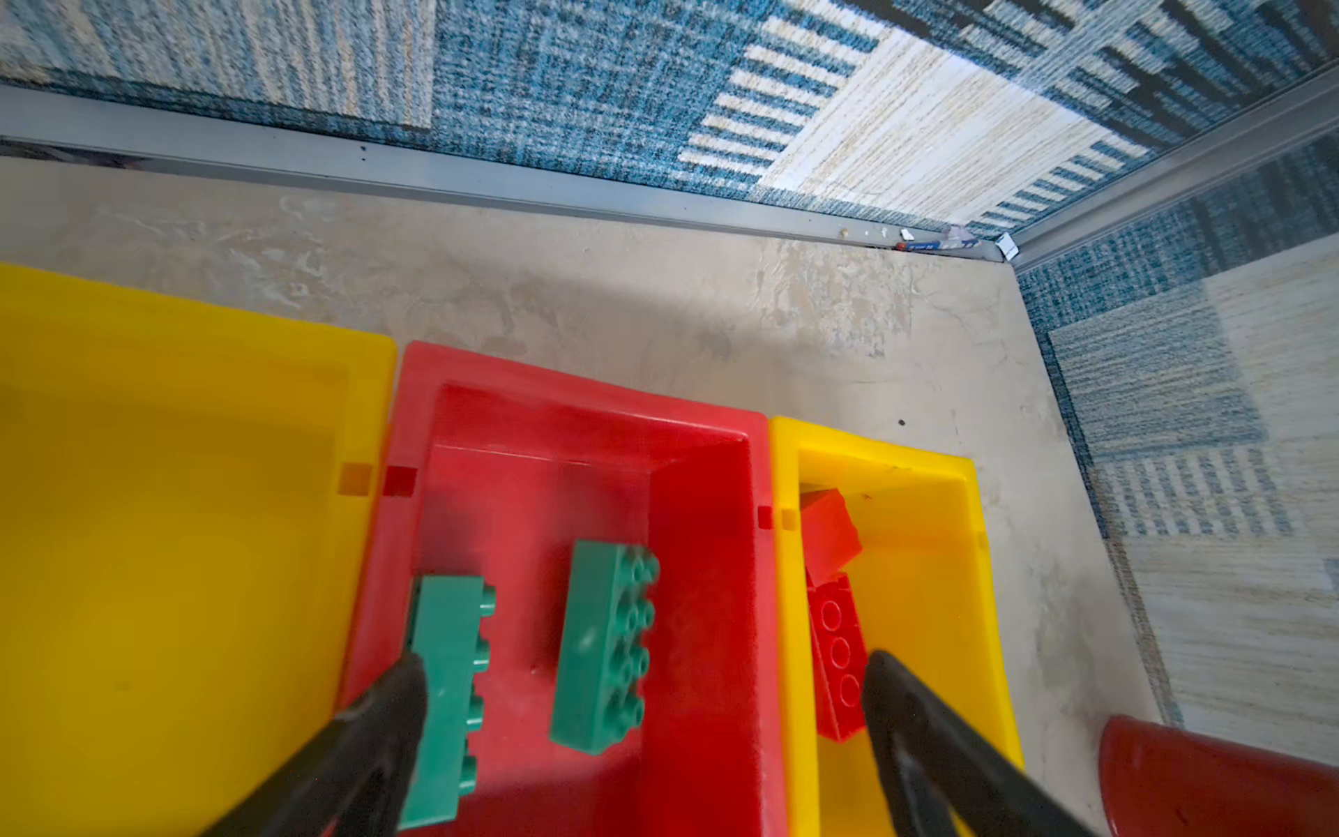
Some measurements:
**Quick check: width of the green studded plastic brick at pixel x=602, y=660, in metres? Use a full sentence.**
A gripper closing on the green studded plastic brick at pixel x=602, y=660 needs an opening of about 0.032 metres.

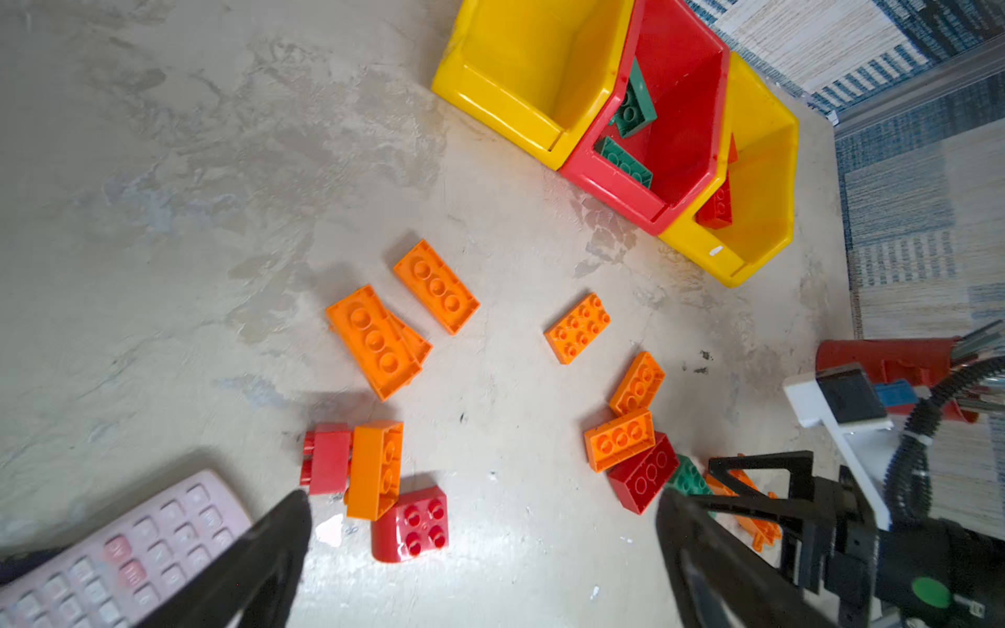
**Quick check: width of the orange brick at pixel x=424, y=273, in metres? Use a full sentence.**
A gripper closing on the orange brick at pixel x=424, y=273 needs an opening of about 0.031 metres.

